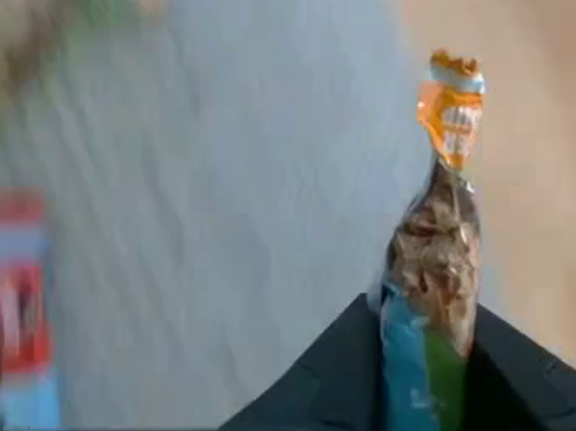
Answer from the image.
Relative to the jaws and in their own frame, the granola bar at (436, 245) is 0.0 centimetres right, 2.6 centimetres up and 2.4 centimetres back.
